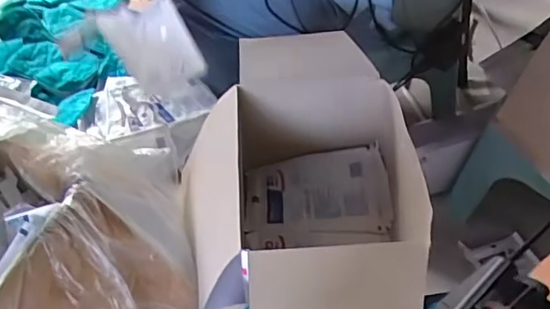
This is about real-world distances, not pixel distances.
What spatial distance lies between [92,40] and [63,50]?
0.286 ft

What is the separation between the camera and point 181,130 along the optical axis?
1251 mm

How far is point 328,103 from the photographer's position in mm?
772

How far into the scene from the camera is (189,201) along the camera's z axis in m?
0.80

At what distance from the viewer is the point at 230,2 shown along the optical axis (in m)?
1.07

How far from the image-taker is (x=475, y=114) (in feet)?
4.55

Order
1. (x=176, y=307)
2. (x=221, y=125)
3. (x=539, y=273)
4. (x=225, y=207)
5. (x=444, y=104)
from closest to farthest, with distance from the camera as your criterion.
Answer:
(x=539, y=273)
(x=176, y=307)
(x=221, y=125)
(x=225, y=207)
(x=444, y=104)

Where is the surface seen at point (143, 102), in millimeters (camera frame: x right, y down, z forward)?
(-279, -110, 1155)

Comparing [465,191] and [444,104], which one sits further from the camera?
[444,104]

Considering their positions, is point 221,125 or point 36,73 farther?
point 36,73

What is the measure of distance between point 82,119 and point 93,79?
143 millimetres

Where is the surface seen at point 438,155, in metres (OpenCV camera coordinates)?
(0.336, 0.002, 1.115)

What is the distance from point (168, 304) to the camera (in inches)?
24.50

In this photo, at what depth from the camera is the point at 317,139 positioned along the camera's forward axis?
2.708 feet

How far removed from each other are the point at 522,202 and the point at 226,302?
72.9 centimetres

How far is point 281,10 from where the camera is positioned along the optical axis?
3.465ft

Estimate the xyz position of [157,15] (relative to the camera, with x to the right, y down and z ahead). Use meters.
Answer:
(-0.201, -0.238, 0.933)

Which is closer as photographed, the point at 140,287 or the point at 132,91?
the point at 140,287

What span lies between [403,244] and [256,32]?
69.3cm

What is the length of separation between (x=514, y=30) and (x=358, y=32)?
92.7 cm

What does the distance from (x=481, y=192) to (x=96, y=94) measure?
881 mm

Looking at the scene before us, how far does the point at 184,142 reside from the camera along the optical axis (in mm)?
1289

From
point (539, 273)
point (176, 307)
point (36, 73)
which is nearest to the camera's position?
point (539, 273)
